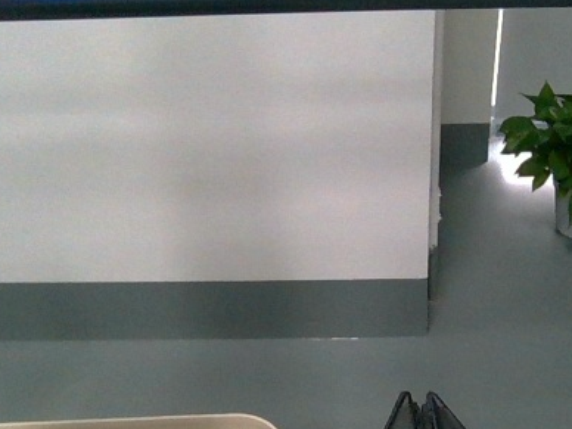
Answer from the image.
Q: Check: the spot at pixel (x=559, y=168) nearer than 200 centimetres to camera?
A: Yes
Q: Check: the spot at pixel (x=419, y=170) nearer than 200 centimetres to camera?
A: Yes
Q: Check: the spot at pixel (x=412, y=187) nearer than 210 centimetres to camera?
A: Yes
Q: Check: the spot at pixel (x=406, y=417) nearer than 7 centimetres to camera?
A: No
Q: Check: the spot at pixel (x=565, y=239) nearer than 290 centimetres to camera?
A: Yes
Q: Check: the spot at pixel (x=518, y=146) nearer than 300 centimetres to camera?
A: Yes
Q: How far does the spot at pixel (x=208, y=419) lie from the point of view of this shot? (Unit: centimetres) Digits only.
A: 53.3
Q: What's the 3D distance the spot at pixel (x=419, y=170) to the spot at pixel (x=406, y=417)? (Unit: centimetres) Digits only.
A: 81.3
